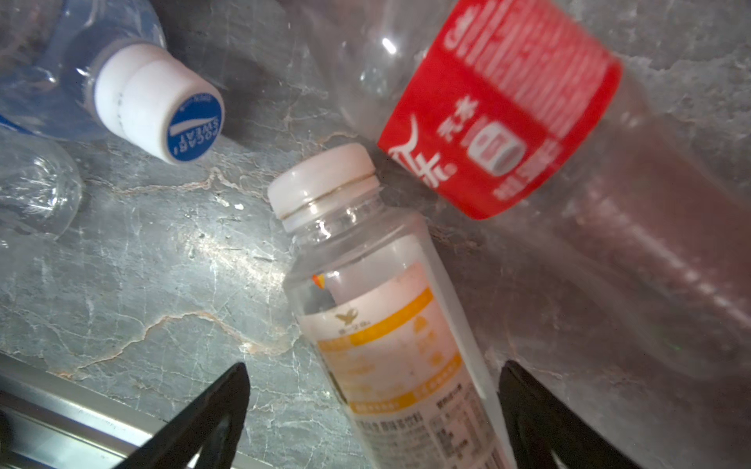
<question>how far away is the white-yellow label from the gripper's fingertips in x, y and z? use inches and camera axes x right, y up, z backward, measuring from the fingertips.</question>
<answer>(0.2, 0.8, 0.6)</answer>
<question>Estimate the bottle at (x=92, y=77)'s position minus the fingertip point, component-wise along the camera axes x right, y up, z backward, in inches.</question>
<answer>(-3.2, 3.6, 0.7)</answer>
